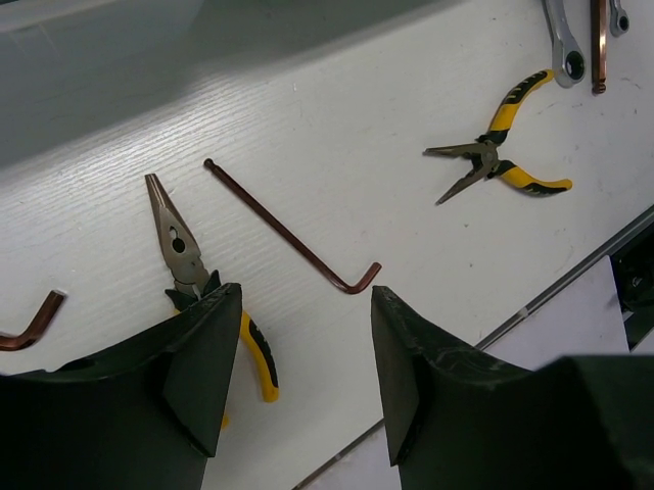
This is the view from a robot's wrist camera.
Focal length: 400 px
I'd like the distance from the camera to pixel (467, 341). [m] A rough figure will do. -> Around 0.35 m
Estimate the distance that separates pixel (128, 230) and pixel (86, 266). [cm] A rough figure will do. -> Around 3 cm
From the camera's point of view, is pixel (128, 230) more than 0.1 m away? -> Yes
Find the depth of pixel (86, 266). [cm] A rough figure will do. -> Around 23 cm
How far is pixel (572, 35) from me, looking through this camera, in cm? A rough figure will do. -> Around 38 cm
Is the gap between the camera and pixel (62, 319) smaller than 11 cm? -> No
